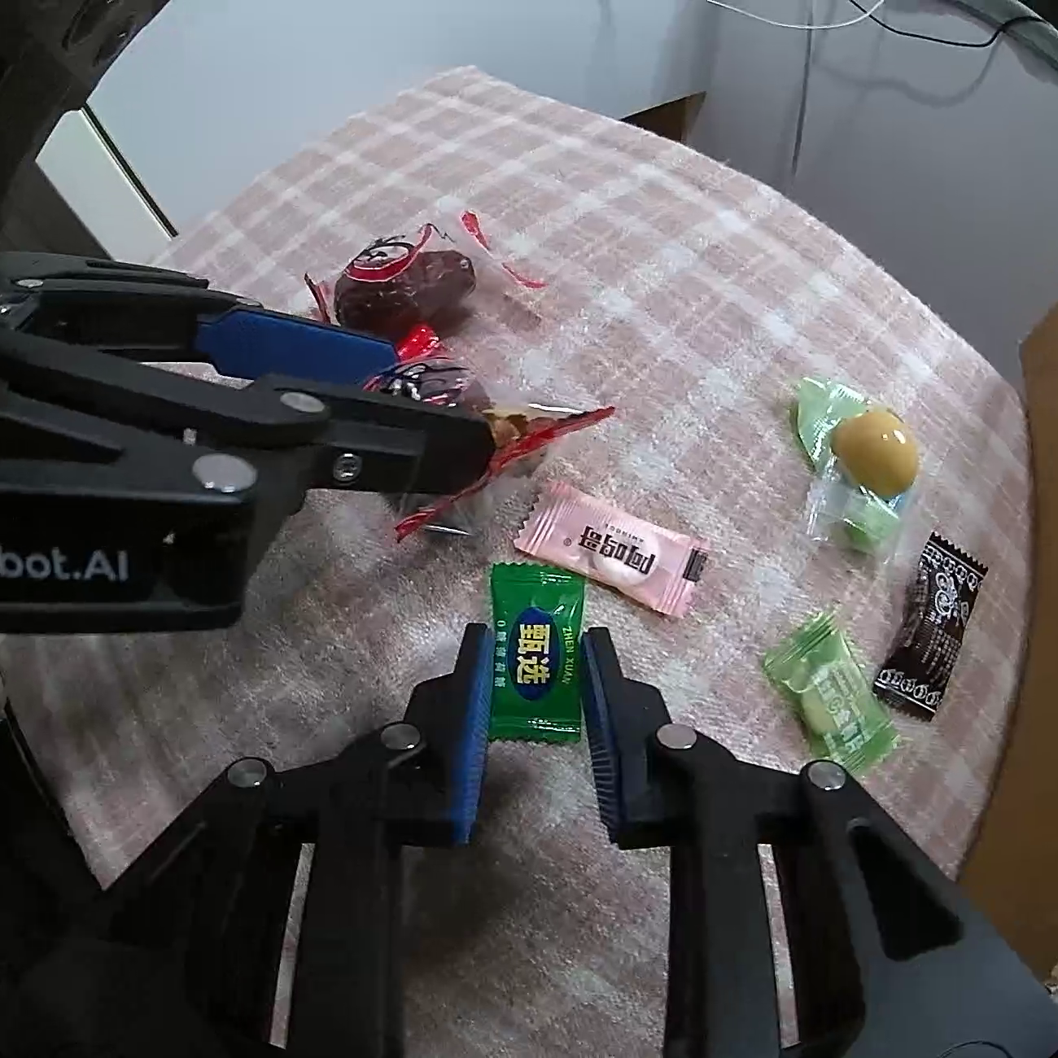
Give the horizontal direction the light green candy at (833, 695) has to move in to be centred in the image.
left

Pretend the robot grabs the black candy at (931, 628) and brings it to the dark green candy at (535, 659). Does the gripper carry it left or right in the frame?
left

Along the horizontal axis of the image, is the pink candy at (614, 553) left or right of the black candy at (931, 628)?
left

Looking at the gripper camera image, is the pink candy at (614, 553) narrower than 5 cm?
Yes

